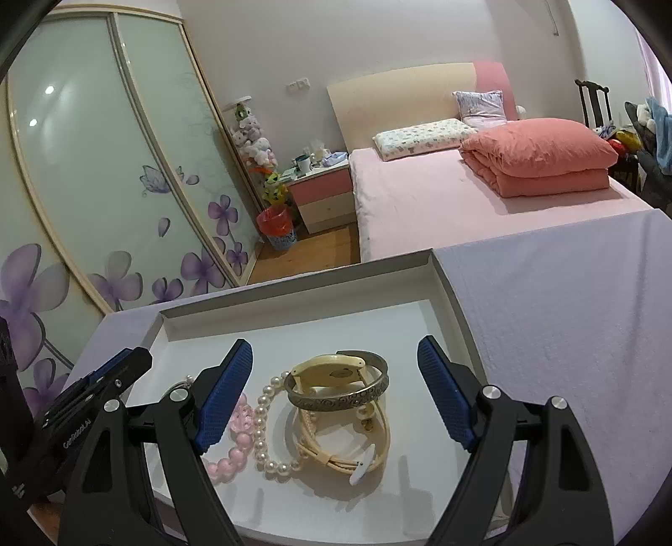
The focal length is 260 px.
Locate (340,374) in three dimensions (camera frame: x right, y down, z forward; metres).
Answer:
(0.003, 0.063, 0.151)

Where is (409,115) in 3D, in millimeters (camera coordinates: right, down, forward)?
(545, -1154, 1602)

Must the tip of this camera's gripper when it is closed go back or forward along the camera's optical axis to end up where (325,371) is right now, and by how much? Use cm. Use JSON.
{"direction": "forward", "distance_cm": 2.2}

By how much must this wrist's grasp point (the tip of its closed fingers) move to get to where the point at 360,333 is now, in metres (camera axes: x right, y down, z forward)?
(0.019, 0.014, 0.079)

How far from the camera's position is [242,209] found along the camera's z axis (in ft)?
6.244

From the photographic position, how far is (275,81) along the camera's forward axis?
1540mm

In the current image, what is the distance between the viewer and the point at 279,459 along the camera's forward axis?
13.8 cm

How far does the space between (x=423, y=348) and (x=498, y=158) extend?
0.985 meters

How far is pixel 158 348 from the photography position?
257 millimetres

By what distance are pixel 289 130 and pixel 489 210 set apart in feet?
5.299

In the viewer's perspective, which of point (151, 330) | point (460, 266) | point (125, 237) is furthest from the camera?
point (125, 237)

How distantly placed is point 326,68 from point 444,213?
4.917 ft

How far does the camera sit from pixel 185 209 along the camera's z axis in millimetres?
1284

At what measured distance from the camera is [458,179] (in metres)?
1.037

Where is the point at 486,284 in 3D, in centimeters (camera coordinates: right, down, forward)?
(13.3, 1.1, 20.1)

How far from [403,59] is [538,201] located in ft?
4.833

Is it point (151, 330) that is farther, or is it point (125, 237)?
point (125, 237)

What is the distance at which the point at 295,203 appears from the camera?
6.376 ft

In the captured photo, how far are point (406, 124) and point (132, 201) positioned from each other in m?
1.820

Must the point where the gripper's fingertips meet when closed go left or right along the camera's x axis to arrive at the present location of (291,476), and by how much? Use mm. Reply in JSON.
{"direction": "left", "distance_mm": 29}

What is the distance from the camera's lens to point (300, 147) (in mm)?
1878

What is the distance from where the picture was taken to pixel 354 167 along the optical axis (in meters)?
1.581

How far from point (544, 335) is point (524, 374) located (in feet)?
0.127

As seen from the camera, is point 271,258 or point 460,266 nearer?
point 460,266

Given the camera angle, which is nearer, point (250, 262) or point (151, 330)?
point (151, 330)

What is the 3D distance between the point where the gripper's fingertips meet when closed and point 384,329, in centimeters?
8.3

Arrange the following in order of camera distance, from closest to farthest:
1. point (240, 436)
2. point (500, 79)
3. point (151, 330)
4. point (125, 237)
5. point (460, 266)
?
1. point (240, 436)
2. point (460, 266)
3. point (151, 330)
4. point (125, 237)
5. point (500, 79)
